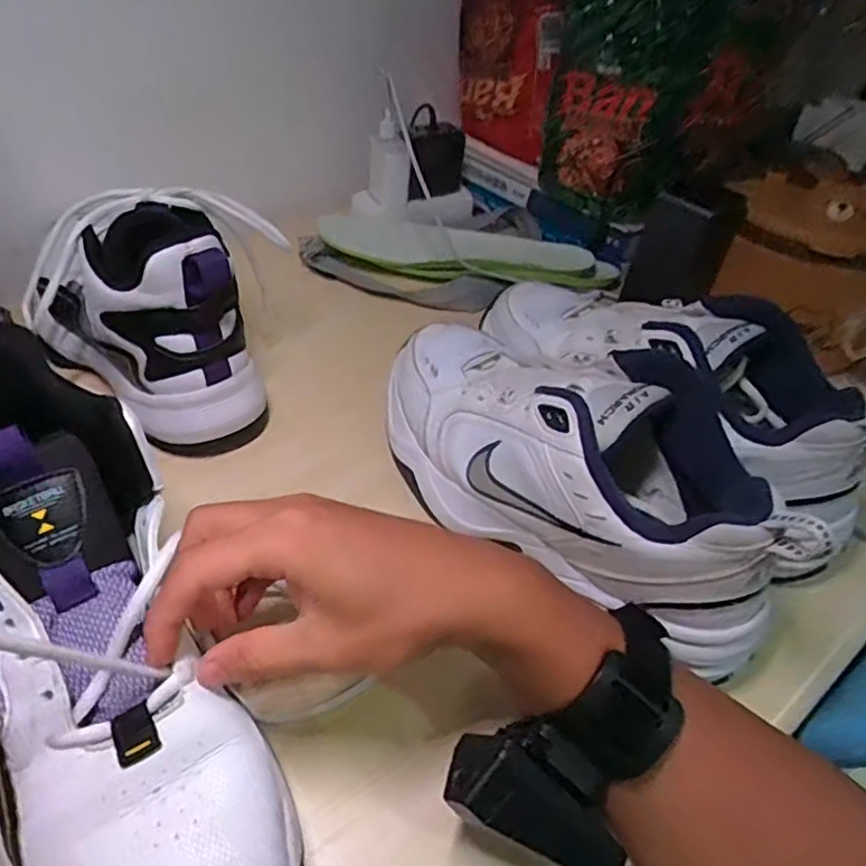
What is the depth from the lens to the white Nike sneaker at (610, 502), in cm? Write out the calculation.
Edge pixels: (416, 331), (821, 566)
Actual size parallel to the image plane ≈ 26.8 cm
Size in pixels = √((821 - 416)² + (566 - 331)²) = 468 px
Focal length ≈ 670 px
Distance from the camera = focal length × actual size / size in pixels = 670 × 26.8 / 468 = 38.4 cm
